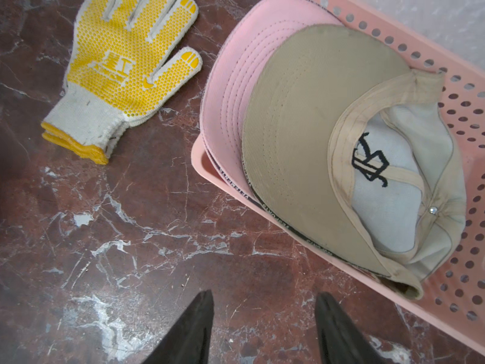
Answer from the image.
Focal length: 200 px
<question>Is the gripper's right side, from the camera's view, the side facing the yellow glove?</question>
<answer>No.</answer>
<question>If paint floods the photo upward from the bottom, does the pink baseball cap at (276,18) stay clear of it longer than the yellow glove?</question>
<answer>Yes.</answer>
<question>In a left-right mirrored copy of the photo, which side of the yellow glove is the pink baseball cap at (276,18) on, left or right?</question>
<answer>Left.</answer>
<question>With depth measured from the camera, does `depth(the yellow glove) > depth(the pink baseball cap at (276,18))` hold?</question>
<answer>Yes.</answer>
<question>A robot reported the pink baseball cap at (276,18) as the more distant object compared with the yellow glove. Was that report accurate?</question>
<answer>No.</answer>
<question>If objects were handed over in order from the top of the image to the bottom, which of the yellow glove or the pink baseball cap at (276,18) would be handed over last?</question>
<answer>The yellow glove.</answer>
